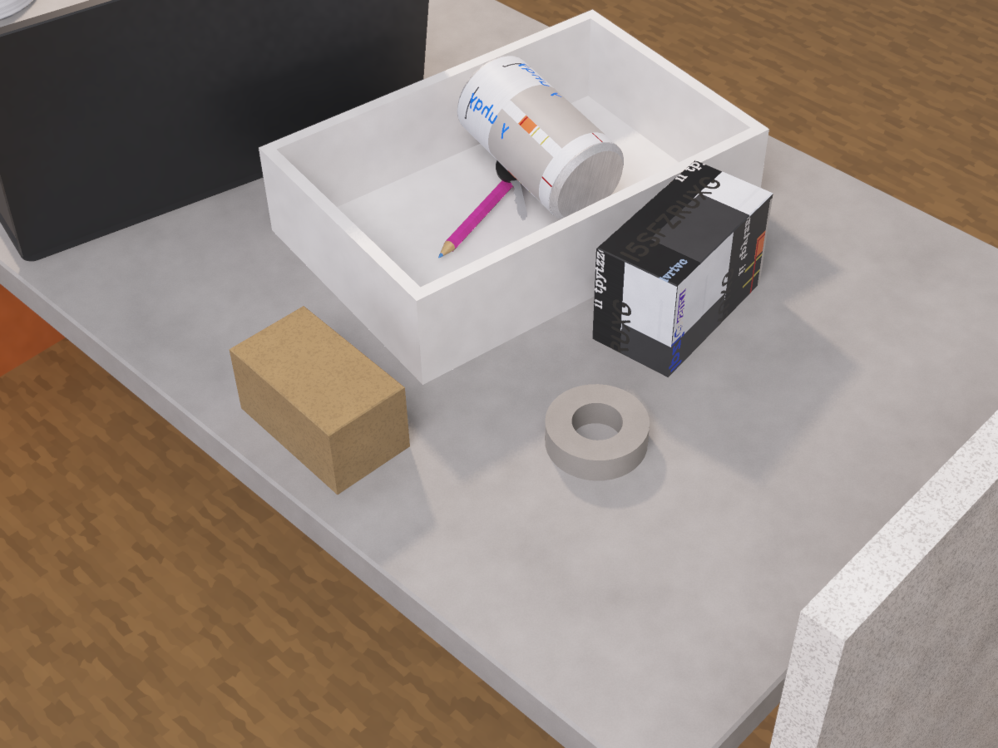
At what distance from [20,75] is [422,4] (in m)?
0.300

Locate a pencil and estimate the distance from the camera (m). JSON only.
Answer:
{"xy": [475, 218], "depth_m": 1.061}

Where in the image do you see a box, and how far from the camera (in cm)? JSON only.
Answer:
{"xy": [321, 398], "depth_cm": 87.4}

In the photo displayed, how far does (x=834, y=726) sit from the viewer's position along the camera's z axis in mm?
601

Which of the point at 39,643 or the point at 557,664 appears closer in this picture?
the point at 557,664

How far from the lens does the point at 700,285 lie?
93.3 cm

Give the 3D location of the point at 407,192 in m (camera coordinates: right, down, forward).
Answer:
(-0.069, -0.138, 1.098)

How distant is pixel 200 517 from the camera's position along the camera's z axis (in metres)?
2.090

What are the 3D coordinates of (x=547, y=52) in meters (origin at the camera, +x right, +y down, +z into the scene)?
(0.038, -0.250, 1.127)

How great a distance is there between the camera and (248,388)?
916mm

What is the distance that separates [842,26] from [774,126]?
1.288 feet

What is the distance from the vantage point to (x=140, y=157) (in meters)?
1.029

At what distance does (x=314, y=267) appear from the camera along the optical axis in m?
1.032

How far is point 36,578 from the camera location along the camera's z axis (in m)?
2.018

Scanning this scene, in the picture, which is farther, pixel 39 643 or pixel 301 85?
pixel 39 643

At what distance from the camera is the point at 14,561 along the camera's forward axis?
2039 mm

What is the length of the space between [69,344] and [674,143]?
4.900 feet

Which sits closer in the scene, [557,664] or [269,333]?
[557,664]

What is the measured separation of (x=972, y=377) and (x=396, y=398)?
38.2 cm
